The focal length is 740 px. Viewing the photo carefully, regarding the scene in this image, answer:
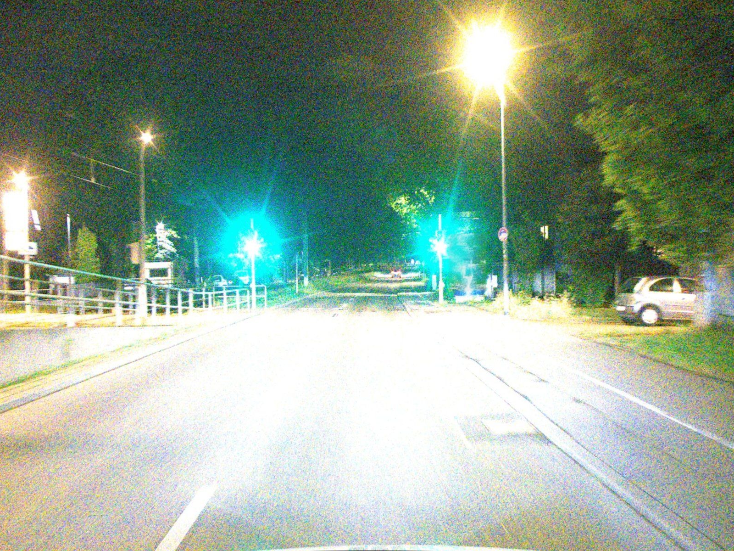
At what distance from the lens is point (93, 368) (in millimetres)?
11244

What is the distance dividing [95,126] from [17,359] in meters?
34.7

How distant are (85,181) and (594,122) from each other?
3653 cm

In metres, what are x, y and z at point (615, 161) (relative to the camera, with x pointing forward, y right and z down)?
(10.66, 3.58, -1.57)

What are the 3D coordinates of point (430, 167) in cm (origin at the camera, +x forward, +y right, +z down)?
(5080, 438, -704)

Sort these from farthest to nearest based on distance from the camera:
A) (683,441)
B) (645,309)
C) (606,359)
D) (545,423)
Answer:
(645,309) > (606,359) > (545,423) > (683,441)

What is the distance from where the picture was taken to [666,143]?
974cm

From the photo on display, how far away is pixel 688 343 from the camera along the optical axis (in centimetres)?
1213

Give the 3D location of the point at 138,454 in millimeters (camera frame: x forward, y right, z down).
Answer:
(6355, -1955, 1460)

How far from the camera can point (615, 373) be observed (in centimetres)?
1072

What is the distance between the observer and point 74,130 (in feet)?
140

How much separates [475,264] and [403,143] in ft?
68.0

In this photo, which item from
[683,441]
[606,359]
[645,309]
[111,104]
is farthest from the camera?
[111,104]

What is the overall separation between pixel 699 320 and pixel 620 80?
7.06m

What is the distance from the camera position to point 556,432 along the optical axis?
7145mm

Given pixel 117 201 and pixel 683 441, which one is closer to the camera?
pixel 683 441

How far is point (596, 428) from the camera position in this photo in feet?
23.5

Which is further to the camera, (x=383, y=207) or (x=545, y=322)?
(x=383, y=207)

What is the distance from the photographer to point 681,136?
9.99 meters

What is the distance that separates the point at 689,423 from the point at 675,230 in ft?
20.0

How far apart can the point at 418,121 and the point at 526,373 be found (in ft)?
144

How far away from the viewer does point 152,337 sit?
16.0 m

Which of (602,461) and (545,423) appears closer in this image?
(602,461)
